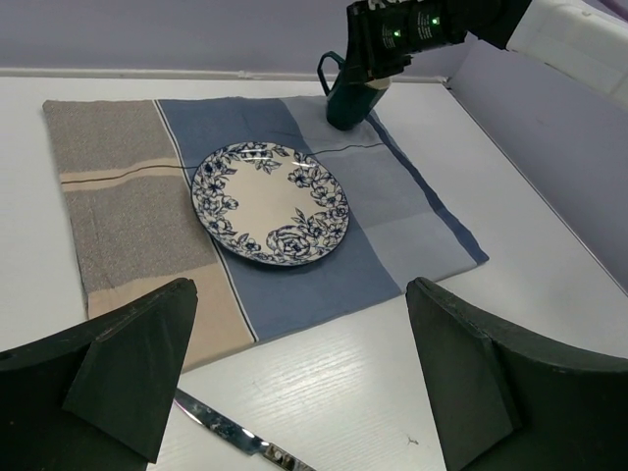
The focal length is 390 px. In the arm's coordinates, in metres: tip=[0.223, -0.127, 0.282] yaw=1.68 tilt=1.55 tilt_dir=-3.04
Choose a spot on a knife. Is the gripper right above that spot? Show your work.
Knife: pixel (245, 441)
Spot straight below the gripper: (226, 429)
Offset right in the image ≈ 0.019 m
Offset up in the image ≈ -0.008 m
Image right, in the arm's axes = (cos(yaw), sin(yaw)) = (cos(1.68), sin(1.68)) = (-0.109, 0.994)
Image up, in the arm's axes = (-sin(yaw), cos(yaw)) = (-0.994, -0.109)
Move = offset right * image right + offset up * image up = 0.019 * (-0.109, 0.994) + (-0.008) * (-0.994, -0.109) = (0.006, 0.020) m
New position = tip + move = (0.223, -0.127) + (0.006, 0.020) = (0.229, -0.107) m
Length of the move = sqrt(0.006^2 + 0.020^2) = 0.021 m
Lined up (within 0.02 m)? 0.021 >= 0.02, so no
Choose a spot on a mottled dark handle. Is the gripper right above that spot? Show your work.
Mottled dark handle: pixel (276, 455)
Spot straight below the gripper: (226, 429)
Offset right in the image ≈ 0.048 m
Offset up in the image ≈ -0.020 m
Image right, in the arm's axes = (cos(yaw), sin(yaw)) = (cos(1.68), sin(1.68)) = (-0.109, 0.994)
Image up, in the arm's axes = (-sin(yaw), cos(yaw)) = (-0.994, -0.109)
Move = offset right * image right + offset up * image up = 0.048 * (-0.109, 0.994) + (-0.020) * (-0.994, -0.109) = (0.015, 0.050) m
New position = tip + move = (0.223, -0.127) + (0.015, 0.050) = (0.238, -0.077) m
Length of the move = sqrt(0.015^2 + 0.050^2) = 0.052 m
Lined up (within 0.02 m)? 0.052 >= 0.02, so no
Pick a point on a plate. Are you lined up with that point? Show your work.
Plate: pixel (276, 208)
Spot straight below the gripper: (226, 429)
Offset right in the image ≈ 0.029 m
Offset up in the image ≈ 0.279 m
Image right, in the arm's axes = (cos(yaw), sin(yaw)) = (cos(1.68), sin(1.68)) = (-0.109, 0.994)
Image up, in the arm's axes = (-sin(yaw), cos(yaw)) = (-0.994, -0.109)
Move = offset right * image right + offset up * image up = 0.029 * (-0.109, 0.994) + 0.279 * (-0.994, -0.109) = (-0.280, -0.002) m
New position = tip + move = (0.223, -0.127) + (-0.280, -0.002) = (-0.057, -0.129) m
Length of the move = sqrt((-0.280)^2 + (-0.002)^2) = 0.280 m
Lined up (within 0.02 m)? 0.280 >= 0.02, so no
